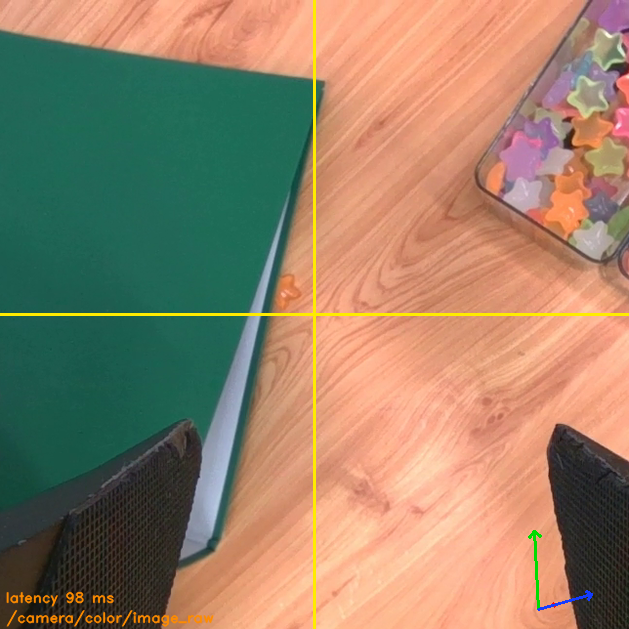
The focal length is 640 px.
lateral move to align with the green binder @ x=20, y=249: 8.3 inches left.
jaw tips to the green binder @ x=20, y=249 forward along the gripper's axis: 8.1 inches.
